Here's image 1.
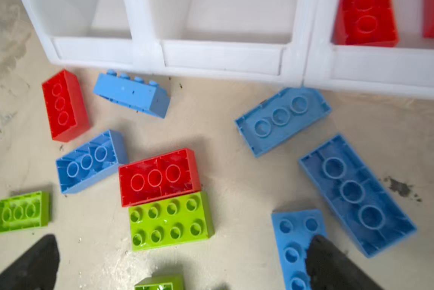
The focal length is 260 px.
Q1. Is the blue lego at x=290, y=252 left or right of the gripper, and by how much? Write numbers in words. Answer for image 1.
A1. Seven centimetres to the right

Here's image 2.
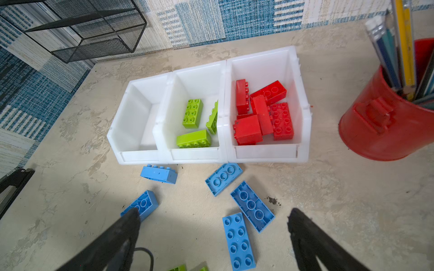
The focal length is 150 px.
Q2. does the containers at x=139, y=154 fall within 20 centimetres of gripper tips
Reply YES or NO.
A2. NO

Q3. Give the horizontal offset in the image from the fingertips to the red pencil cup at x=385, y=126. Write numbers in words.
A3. Nineteen centimetres to the right

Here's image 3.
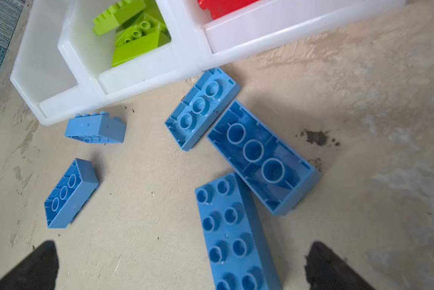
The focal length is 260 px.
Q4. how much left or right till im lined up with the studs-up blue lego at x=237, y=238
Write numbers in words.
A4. Three centimetres to the right

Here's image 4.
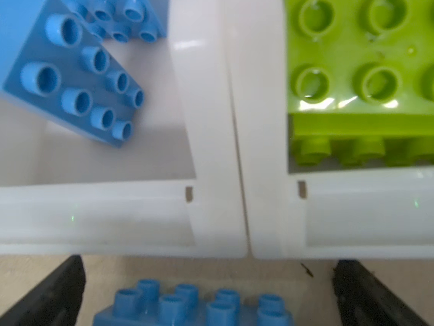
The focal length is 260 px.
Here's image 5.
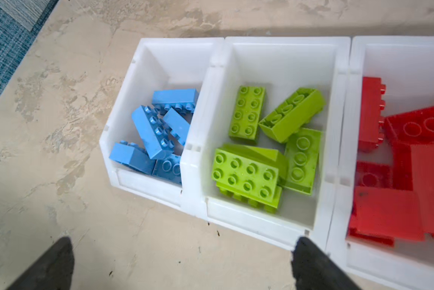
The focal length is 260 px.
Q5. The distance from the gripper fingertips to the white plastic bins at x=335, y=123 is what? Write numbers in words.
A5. Seventeen centimetres

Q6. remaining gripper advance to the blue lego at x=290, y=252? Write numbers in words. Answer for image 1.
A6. Five centimetres

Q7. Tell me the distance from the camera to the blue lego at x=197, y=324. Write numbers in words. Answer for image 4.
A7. Eight centimetres

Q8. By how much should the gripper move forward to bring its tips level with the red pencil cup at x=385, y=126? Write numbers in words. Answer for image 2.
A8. Nine centimetres

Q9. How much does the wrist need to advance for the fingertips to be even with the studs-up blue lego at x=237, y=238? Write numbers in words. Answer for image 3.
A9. Four centimetres

